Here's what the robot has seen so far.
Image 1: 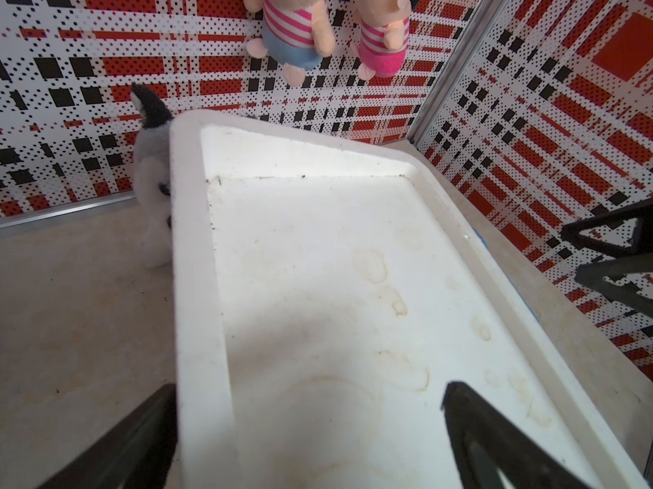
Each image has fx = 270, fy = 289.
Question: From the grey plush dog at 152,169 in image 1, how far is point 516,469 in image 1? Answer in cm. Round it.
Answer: About 28 cm.

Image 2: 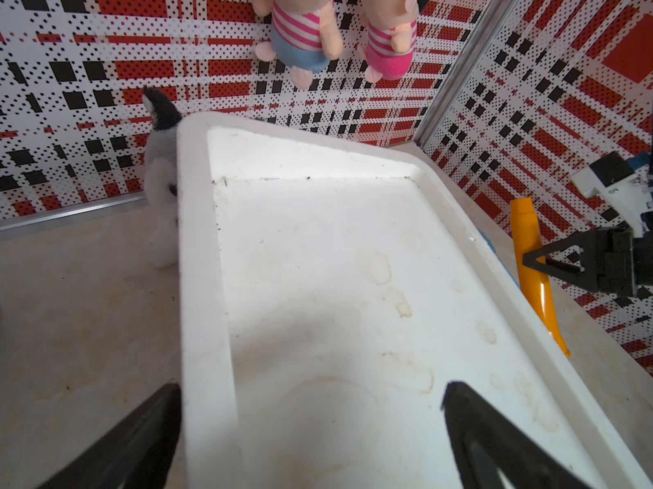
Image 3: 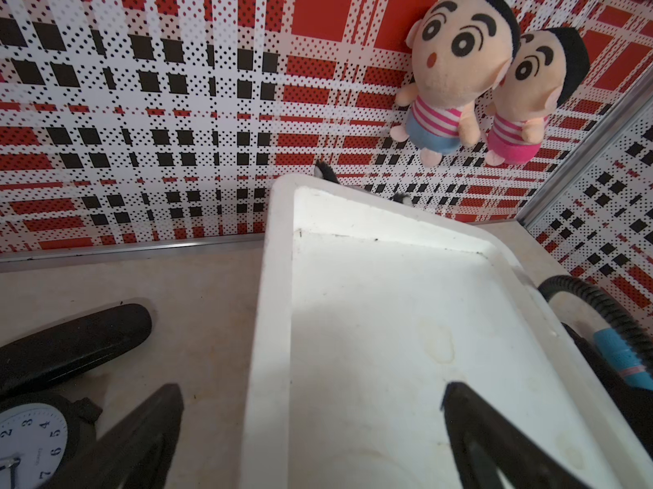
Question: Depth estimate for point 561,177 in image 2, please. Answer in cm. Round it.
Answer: About 59 cm.

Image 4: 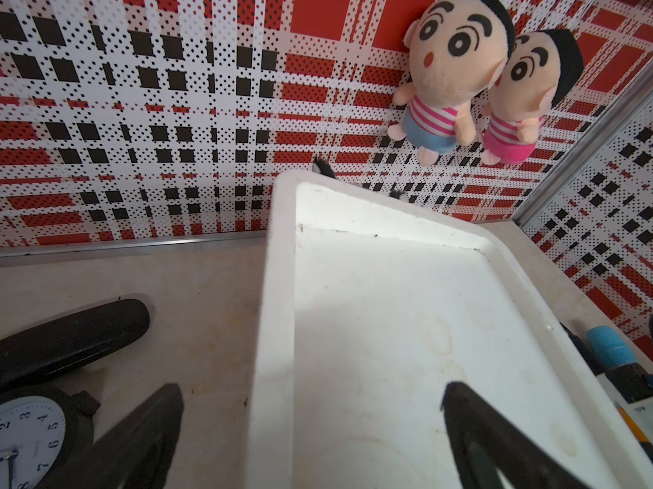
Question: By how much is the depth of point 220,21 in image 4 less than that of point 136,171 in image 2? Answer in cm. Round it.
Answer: 13 cm.

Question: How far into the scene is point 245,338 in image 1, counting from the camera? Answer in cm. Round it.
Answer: About 10 cm.

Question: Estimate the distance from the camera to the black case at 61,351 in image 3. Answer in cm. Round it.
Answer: About 27 cm.

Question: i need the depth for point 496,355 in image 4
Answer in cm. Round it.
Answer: About 17 cm.

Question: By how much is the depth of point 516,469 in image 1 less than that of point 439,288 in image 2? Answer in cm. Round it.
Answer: 10 cm.

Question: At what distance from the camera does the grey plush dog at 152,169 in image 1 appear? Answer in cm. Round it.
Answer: About 23 cm.

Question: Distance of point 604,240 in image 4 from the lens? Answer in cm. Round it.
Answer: About 64 cm.

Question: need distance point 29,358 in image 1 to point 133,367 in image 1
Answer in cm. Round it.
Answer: About 10 cm.

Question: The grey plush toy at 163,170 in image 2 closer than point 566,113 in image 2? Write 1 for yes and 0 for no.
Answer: 1

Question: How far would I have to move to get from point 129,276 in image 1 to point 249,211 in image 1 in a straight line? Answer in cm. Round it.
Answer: About 30 cm.

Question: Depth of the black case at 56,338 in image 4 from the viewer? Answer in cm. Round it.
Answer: About 28 cm.

